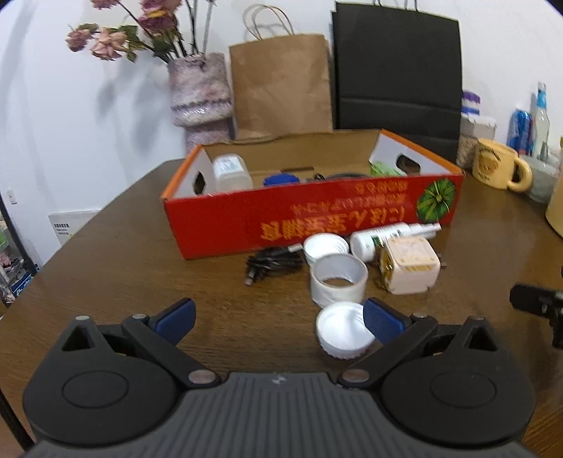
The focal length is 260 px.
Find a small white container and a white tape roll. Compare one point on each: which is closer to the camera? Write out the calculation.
Small white container: at (231, 174), depth: about 28.7 cm
White tape roll: at (348, 267), depth: about 21.4 cm
Comparison: 21.4 < 28.7
Closer to the camera: white tape roll
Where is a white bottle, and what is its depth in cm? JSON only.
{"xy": [364, 242], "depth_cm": 22.6}
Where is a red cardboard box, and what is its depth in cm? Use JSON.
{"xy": [210, 223], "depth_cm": 24.2}
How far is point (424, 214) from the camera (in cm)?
26.7
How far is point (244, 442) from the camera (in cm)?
3.8
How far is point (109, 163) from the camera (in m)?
0.684
